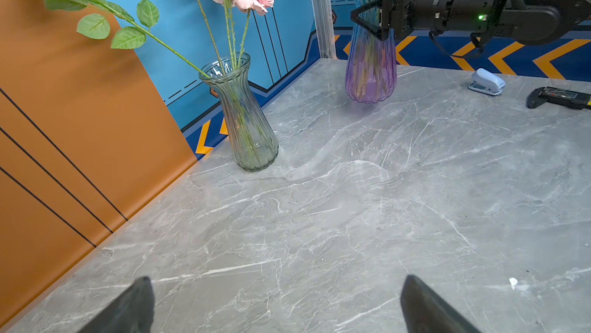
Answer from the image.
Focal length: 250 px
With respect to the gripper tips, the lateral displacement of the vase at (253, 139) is 55 mm to the left.
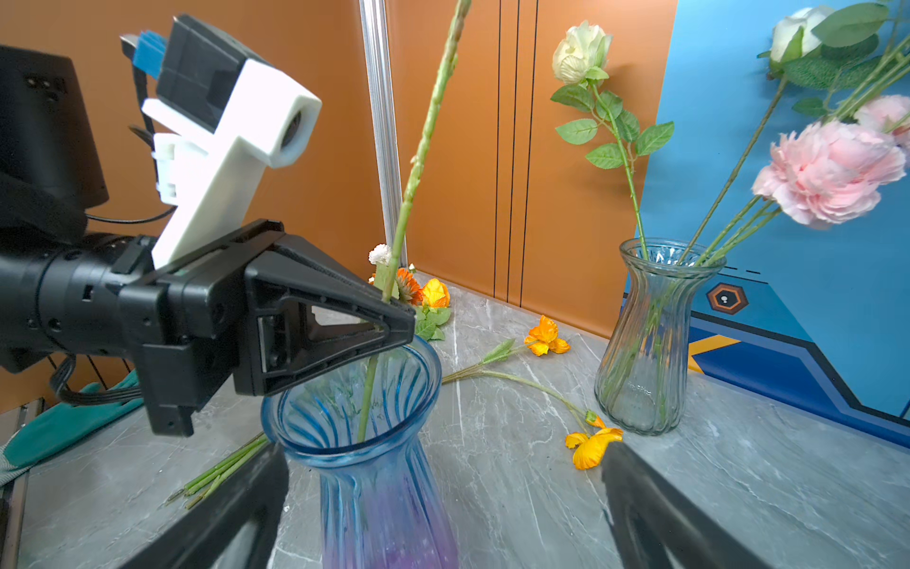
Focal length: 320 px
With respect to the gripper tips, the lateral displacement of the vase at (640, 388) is 240 mm to the right.
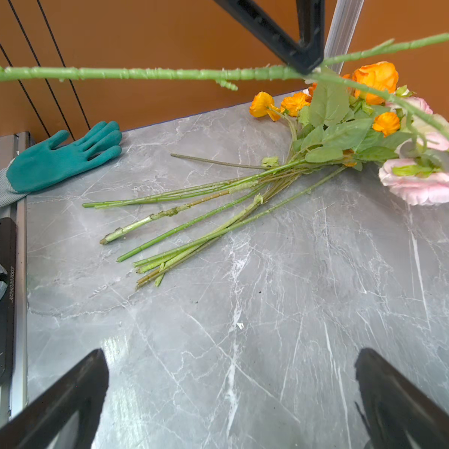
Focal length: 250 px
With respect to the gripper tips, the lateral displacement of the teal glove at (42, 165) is 304 mm to the left.
